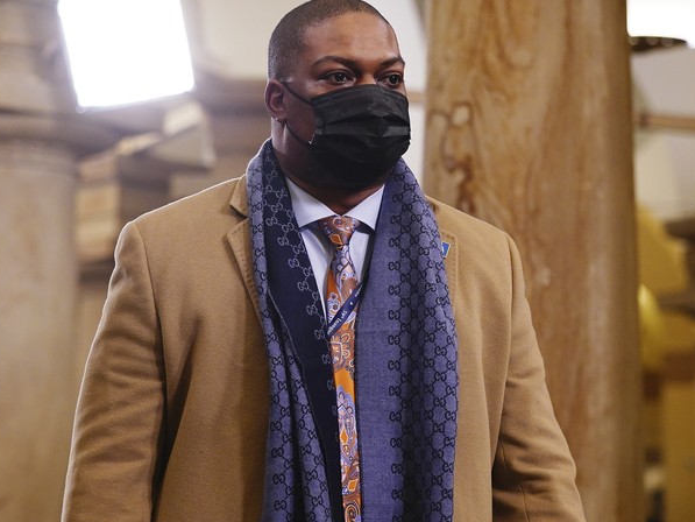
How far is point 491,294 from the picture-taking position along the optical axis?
2.52 meters

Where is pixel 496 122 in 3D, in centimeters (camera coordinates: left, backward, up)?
(-37, -349, 34)

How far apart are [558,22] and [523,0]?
103mm

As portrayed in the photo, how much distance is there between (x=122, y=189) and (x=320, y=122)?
7284 mm

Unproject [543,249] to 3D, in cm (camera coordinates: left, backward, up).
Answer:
(-48, -345, 3)

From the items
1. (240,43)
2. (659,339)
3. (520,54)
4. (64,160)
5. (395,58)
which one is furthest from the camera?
(659,339)

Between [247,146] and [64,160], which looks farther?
[247,146]

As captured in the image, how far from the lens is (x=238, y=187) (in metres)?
2.54

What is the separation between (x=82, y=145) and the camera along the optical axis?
6.27m

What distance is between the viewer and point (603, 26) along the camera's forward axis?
141 inches

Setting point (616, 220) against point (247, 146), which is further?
point (247, 146)

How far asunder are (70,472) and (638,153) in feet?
34.4

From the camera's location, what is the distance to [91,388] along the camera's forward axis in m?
2.42

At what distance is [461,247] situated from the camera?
2.55 m

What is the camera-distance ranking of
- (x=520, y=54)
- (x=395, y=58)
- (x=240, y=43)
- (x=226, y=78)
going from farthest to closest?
(x=240, y=43) → (x=226, y=78) → (x=520, y=54) → (x=395, y=58)

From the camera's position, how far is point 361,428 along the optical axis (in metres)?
2.32

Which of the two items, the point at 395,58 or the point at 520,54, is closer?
the point at 395,58

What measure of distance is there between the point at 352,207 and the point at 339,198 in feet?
0.09

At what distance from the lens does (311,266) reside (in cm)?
240

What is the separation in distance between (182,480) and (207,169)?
22.8 feet

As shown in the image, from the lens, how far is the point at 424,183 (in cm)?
357

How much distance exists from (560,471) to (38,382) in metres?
3.92

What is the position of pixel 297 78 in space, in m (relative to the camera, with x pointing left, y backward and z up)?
(0.08, -2.42, 0.31)
